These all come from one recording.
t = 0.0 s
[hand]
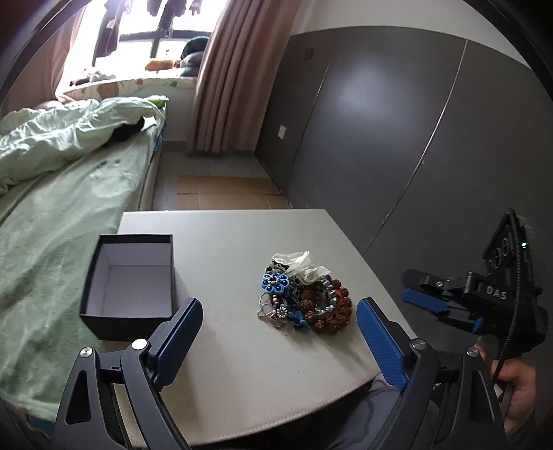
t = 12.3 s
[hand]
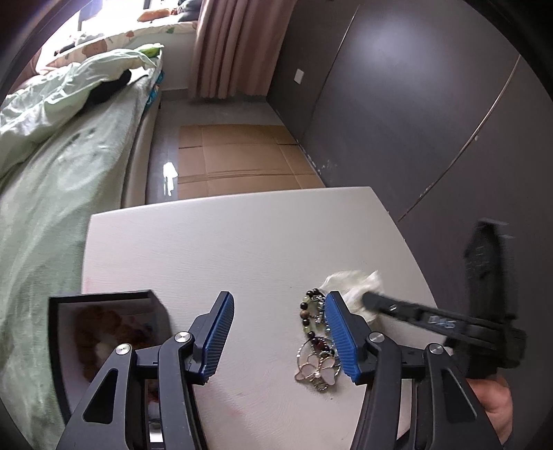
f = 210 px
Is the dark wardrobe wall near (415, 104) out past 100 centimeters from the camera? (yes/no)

no

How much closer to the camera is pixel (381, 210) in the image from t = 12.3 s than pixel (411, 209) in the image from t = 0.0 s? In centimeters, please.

29.0 centimeters

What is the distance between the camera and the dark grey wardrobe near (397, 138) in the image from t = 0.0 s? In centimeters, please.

61.5 centimeters

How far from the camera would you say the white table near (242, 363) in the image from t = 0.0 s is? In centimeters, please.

20.5 centimeters

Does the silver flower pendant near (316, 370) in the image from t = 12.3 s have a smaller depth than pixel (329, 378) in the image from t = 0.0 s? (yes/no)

yes

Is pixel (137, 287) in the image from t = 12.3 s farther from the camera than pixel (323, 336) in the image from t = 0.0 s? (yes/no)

no

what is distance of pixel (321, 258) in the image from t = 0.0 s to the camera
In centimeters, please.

37.2 centimeters

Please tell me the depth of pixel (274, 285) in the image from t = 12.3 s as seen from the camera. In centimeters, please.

21.5 centimeters

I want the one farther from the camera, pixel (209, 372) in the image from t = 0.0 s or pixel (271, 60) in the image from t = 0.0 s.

pixel (271, 60) in the image from t = 0.0 s

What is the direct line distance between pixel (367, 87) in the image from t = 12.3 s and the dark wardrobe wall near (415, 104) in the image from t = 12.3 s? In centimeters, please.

24.0 centimeters

